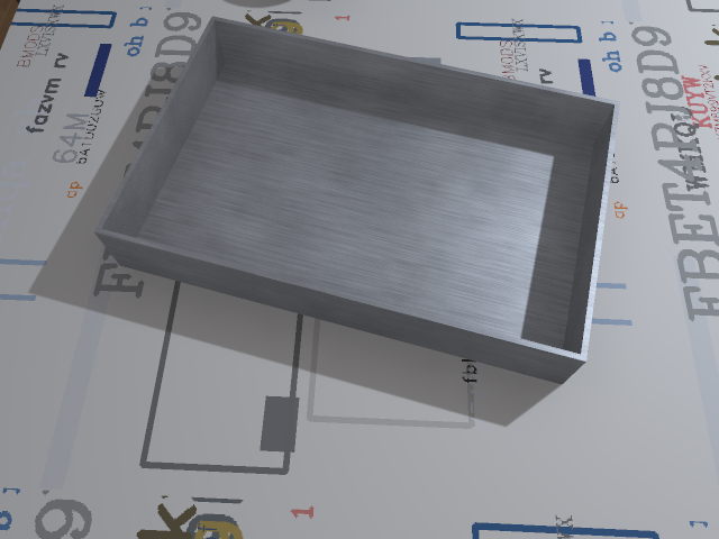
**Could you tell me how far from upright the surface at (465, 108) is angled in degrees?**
0

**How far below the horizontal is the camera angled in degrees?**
64

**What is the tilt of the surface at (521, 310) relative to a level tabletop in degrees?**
0

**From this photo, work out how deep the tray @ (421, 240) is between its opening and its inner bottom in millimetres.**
40

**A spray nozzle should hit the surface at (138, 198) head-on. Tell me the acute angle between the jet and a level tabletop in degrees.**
0

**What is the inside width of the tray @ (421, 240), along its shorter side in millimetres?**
173

